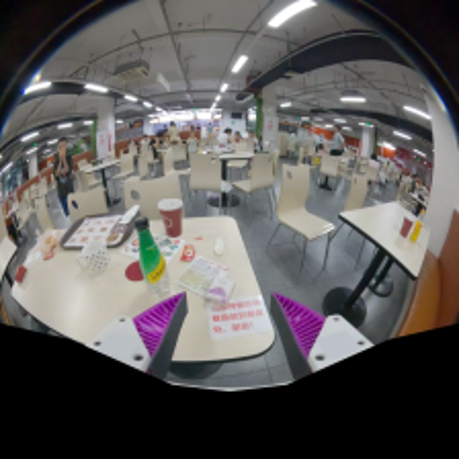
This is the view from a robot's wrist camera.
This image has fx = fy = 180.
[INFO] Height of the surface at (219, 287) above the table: 0.021 metres
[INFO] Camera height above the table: 0.374 metres
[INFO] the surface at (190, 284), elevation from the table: 0.000 metres
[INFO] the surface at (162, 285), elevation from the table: 0.036 metres
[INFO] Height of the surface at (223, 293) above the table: 0.021 metres
